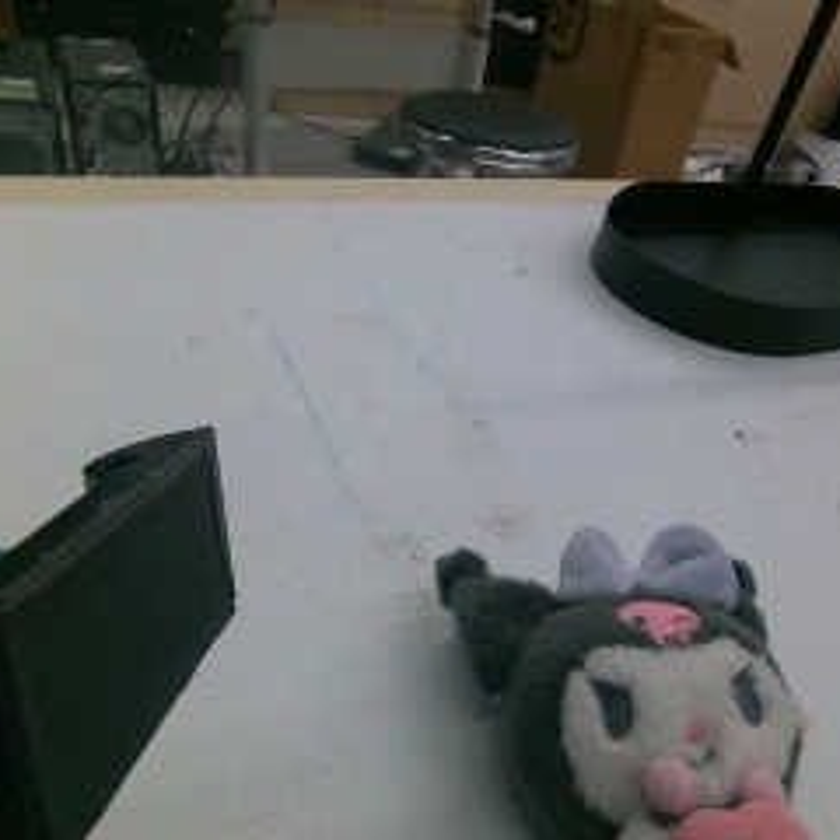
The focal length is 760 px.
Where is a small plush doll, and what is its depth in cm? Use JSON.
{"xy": [624, 659], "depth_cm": 16.2}
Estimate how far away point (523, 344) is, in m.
0.356
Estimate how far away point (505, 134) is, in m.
1.230
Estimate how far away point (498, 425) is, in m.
0.303
